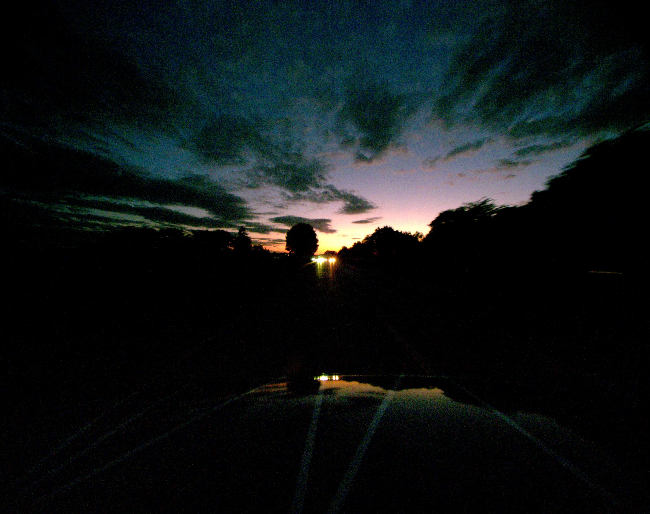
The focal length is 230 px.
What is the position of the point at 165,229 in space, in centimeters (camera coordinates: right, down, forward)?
(-4558, -851, 6455)

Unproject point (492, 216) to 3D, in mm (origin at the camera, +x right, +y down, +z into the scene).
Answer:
(23028, -6002, 31654)

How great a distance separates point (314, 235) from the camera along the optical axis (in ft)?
233

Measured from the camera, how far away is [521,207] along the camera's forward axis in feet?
132

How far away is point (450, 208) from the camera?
36.2 m

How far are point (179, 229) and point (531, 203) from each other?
3301 inches

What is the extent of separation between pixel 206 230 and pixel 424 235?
71.2 m

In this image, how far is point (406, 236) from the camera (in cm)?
5838

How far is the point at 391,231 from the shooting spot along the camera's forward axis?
240ft

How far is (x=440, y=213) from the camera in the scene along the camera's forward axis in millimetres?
40999

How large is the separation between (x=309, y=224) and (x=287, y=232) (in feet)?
24.8

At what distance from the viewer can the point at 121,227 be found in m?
61.2

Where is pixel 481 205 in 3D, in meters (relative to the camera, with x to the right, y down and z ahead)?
(19.95, -6.92, 29.33)

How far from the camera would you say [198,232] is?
224ft

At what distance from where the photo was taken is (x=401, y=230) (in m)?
63.8
